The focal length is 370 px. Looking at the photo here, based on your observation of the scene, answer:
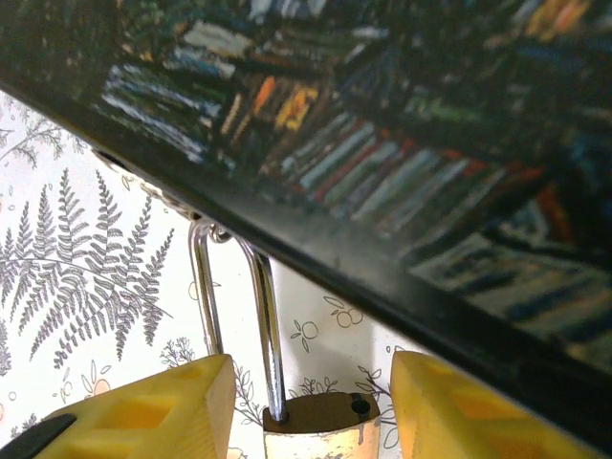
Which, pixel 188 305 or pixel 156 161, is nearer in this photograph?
pixel 156 161

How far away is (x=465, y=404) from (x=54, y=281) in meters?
0.203

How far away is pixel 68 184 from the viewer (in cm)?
20.3

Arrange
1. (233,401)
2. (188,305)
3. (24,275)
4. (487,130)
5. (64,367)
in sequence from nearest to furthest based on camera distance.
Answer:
(487,130) → (233,401) → (188,305) → (64,367) → (24,275)

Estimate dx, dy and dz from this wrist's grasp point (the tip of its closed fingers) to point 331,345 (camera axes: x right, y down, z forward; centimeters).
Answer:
(0.6, 0.2, 2.7)

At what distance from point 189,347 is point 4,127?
0.734 feet

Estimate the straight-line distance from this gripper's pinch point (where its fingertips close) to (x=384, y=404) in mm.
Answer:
31

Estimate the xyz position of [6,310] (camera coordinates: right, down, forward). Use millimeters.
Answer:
(-170, 46, 208)

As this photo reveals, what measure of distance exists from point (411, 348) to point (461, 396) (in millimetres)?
37

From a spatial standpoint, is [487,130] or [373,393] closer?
[487,130]

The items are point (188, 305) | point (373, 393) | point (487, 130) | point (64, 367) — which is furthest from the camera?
point (64, 367)

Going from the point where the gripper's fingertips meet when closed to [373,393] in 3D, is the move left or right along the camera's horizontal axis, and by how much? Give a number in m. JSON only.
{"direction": "right", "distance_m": 0.018}

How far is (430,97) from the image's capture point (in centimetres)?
3.1

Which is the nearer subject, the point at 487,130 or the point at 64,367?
the point at 487,130

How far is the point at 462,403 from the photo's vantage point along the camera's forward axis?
0.236ft

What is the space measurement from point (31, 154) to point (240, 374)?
0.201 metres

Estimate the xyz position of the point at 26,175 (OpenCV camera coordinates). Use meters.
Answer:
(-0.173, -0.033, 0.226)

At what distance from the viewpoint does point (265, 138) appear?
0.126 ft

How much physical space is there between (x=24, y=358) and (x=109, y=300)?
2.71 inches

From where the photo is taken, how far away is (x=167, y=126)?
4.6 centimetres

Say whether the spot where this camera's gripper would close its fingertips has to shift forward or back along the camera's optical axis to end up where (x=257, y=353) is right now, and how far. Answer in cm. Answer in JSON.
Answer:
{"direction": "forward", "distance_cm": 3.8}

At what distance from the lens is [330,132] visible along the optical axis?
0.035 meters

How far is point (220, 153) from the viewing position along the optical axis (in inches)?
1.60

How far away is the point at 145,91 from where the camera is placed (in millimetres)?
49

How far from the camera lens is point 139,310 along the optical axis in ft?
0.529

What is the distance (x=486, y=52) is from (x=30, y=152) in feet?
0.901

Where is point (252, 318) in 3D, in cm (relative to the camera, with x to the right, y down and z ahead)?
(-2.0, 3.2, 13.5)
